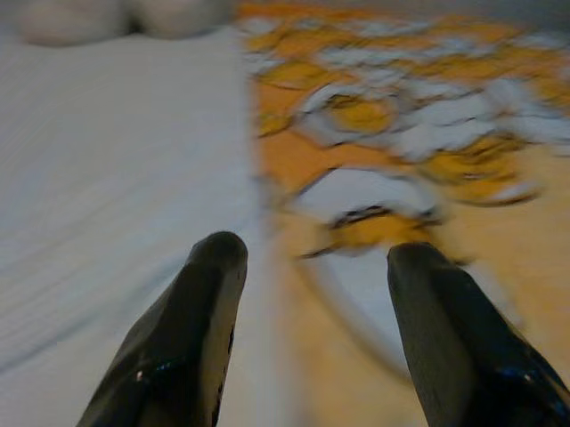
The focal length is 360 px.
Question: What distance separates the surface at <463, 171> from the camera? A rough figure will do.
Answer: 15 inches

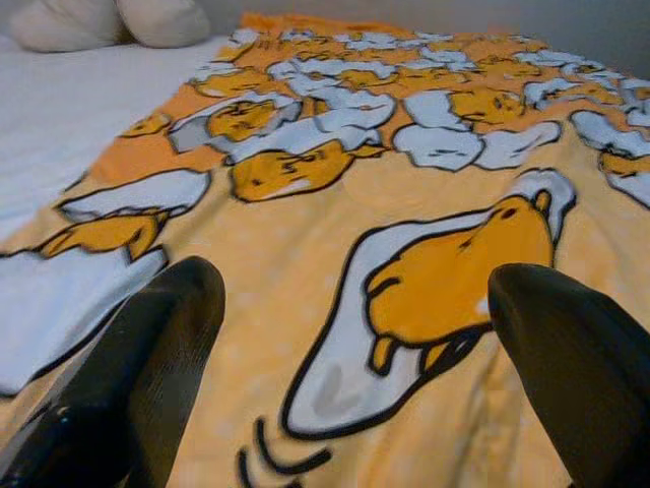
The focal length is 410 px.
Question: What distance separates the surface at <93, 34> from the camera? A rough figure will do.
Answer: 40 inches

